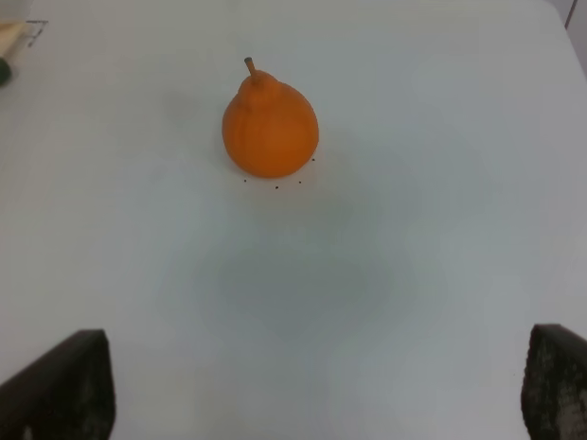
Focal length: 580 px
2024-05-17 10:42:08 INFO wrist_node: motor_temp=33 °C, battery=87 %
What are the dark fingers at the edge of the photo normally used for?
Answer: Gripping and picking things up
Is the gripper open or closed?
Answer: Open
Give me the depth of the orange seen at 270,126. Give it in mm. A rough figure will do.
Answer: 454 millimetres
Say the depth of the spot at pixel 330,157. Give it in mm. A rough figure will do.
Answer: 524 millimetres
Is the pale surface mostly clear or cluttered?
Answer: Mostly clear
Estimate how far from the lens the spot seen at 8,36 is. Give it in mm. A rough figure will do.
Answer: 600 millimetres
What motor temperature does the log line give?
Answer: 33 °C
